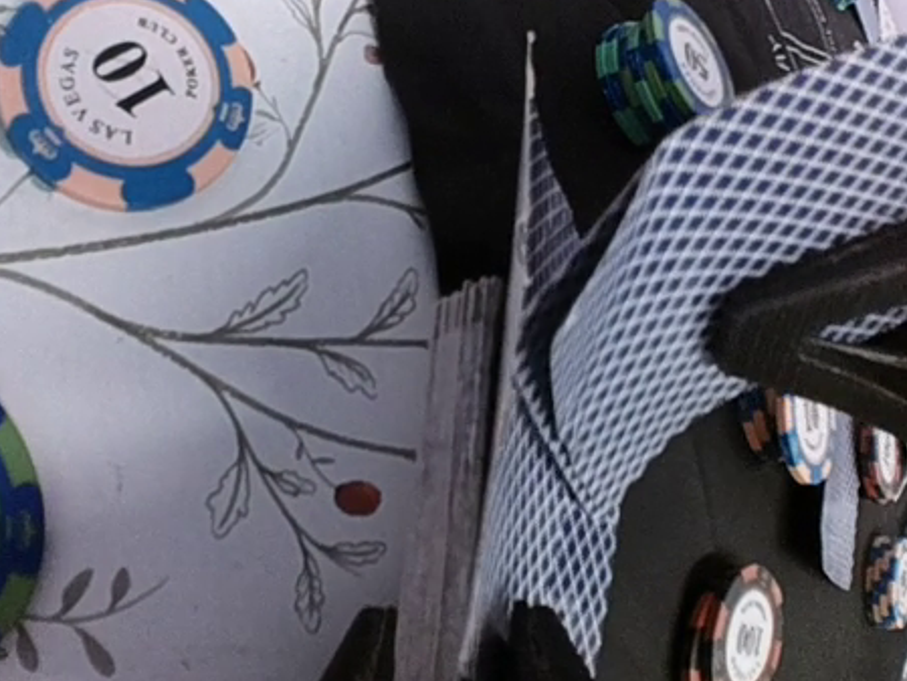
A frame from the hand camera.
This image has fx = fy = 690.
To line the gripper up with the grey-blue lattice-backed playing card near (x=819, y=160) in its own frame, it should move 0.06 m right and 0.06 m up.
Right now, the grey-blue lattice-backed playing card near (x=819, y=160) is 0.09 m from the gripper tips.
